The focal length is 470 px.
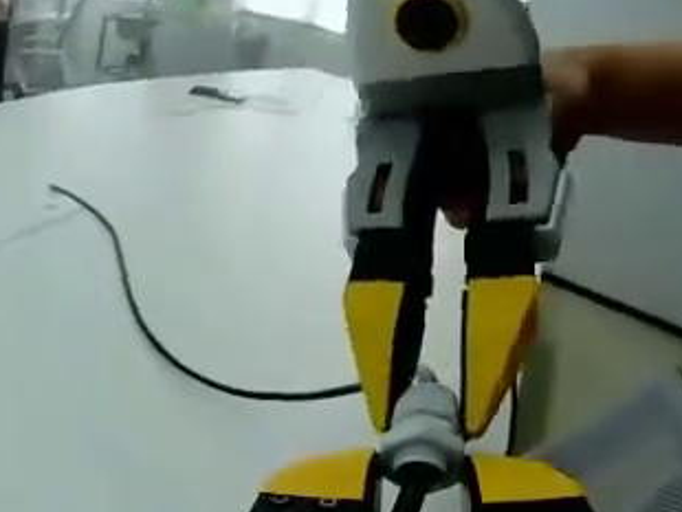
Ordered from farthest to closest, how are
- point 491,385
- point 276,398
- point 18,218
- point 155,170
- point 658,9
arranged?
point 658,9, point 155,170, point 18,218, point 276,398, point 491,385

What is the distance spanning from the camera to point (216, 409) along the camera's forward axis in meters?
0.35

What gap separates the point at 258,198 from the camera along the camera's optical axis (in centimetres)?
70.9

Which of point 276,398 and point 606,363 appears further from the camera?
point 606,363

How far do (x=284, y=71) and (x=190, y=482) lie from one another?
6.069ft

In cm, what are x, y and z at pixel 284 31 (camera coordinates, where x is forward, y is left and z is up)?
(261.4, 38.4, 135.7)

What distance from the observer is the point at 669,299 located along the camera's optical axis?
6.561ft

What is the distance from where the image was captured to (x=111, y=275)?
1.523ft

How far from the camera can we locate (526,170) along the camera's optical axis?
0.16 meters

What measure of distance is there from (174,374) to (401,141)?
0.954 ft

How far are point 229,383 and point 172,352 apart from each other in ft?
0.20

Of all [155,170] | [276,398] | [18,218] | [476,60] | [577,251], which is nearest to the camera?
[476,60]

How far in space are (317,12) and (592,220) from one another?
1.95 metres

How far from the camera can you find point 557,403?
1585 mm

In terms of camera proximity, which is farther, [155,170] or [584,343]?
[584,343]

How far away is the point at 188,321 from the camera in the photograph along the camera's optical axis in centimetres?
43.4

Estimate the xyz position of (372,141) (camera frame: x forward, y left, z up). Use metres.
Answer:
(0.190, -0.013, 0.048)

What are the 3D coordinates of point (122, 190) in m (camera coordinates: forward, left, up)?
(0.637, 0.329, 0.094)

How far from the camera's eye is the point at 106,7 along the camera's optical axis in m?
2.87

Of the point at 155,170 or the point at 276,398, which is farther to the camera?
the point at 155,170

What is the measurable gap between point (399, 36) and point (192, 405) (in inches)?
12.17

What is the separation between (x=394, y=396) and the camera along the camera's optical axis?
0.442 ft

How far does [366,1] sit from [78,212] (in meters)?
0.54
